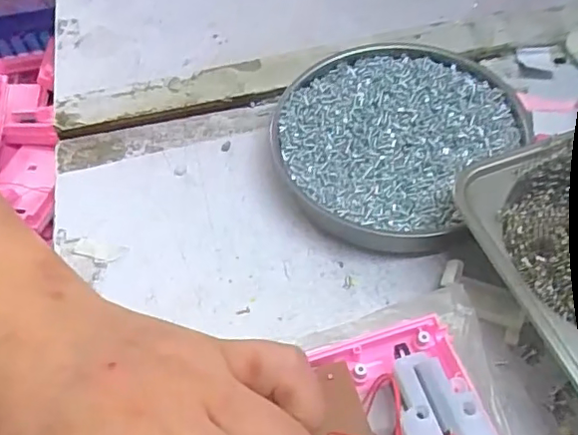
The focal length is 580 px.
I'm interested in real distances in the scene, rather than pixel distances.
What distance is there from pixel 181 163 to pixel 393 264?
5.43 inches

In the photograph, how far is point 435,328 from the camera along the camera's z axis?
0.764 feet

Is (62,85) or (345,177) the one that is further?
(62,85)

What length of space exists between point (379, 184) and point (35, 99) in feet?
2.848

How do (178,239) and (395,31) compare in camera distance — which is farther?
(395,31)

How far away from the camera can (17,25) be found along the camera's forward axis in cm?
107.3

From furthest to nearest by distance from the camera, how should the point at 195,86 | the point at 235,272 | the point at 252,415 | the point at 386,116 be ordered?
the point at 195,86, the point at 386,116, the point at 235,272, the point at 252,415

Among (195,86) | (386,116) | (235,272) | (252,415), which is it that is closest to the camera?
(252,415)

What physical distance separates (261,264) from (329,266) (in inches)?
1.38

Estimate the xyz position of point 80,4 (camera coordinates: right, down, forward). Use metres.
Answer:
(-0.153, -0.156, 0.428)

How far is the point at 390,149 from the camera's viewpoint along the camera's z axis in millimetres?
319

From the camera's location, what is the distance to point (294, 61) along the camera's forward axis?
377 millimetres

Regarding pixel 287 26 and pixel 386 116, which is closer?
pixel 386 116

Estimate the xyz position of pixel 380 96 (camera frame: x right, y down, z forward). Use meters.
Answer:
(0.053, -0.070, 0.338)

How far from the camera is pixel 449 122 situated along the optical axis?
32.3 centimetres

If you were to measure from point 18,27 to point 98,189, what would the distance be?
2.952 feet

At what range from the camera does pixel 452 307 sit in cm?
24.6

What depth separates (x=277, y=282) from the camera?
0.297 meters

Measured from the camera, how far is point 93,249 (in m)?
0.310

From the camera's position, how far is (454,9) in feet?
1.307

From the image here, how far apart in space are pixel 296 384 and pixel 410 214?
141 millimetres

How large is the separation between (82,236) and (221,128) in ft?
0.346

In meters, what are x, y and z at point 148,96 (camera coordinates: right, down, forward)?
(-0.088, -0.076, 0.368)
